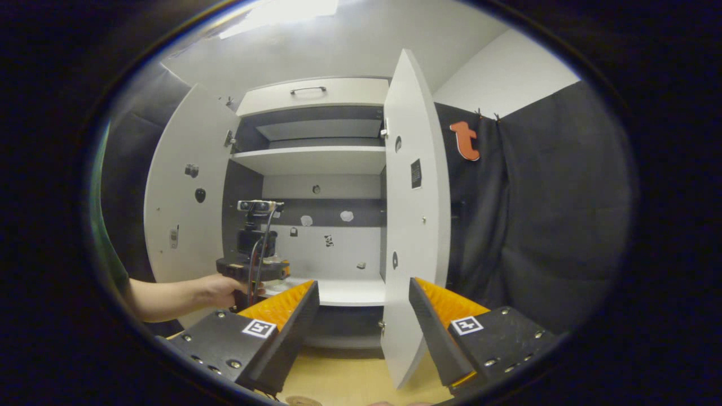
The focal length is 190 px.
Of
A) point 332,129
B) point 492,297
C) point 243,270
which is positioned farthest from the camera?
point 492,297

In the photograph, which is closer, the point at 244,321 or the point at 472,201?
the point at 244,321

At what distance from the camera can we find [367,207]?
2.279 ft

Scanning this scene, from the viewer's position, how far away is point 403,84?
0.251 m

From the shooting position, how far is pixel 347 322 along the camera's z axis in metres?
0.600

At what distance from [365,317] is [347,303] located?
0.331 metres

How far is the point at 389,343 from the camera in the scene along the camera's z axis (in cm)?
32.2

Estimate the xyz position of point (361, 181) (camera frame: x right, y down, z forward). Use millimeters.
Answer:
(-2, -117, 699)

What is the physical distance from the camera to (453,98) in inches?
61.74

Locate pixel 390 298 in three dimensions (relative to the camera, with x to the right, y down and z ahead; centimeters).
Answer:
(6.7, 23.9, 36.5)

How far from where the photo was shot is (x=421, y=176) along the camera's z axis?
0.213 m

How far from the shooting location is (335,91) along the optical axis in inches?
17.52

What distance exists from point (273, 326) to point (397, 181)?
12.79 inches

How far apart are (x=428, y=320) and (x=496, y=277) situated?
1163 millimetres

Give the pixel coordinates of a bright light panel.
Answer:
[281,10]

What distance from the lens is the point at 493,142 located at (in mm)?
872

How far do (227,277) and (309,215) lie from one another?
43.7 cm

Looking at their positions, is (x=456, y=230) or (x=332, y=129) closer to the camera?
(x=332, y=129)
